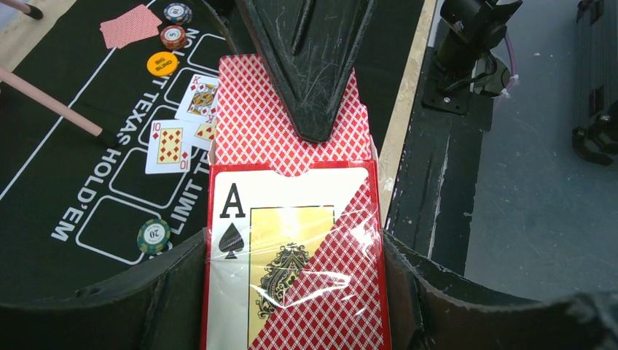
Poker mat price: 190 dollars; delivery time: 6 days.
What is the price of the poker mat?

190 dollars

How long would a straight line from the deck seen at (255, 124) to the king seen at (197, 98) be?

412 millimetres.

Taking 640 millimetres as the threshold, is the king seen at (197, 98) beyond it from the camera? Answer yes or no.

No.

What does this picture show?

It shows a gripper with a red and white box of playing cards above a black poker mat with cards and chips on it.

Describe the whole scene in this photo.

A robot gripper is at a black Texas Hold'em mat, with a red and white card box showing an ace of spades in front of it. Playing cards, poker chips and a yellow-orange disc lie on the mat. A grey floor and some black equipment can be seen on the right.

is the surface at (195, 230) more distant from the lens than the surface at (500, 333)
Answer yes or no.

Yes.

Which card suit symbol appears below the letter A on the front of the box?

A spade

